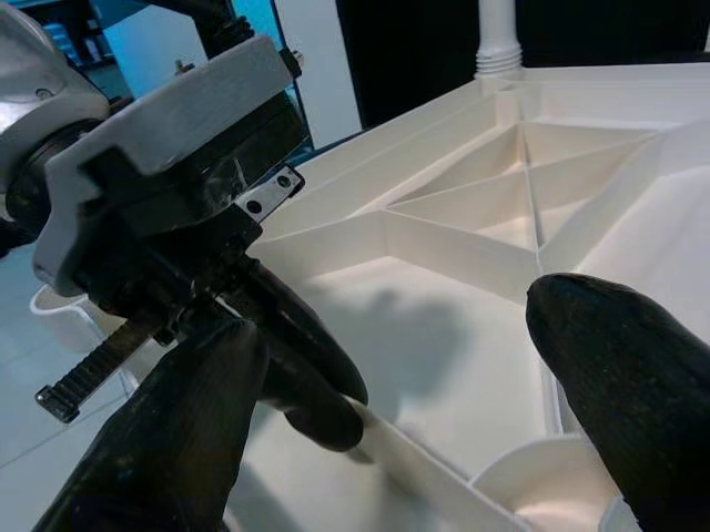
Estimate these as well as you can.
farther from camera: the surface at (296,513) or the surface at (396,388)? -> surface at (396,388)
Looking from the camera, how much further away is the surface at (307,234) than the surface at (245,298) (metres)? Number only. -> 0.148
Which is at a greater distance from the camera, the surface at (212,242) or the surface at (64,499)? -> surface at (212,242)
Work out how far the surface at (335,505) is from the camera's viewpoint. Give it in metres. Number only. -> 0.162
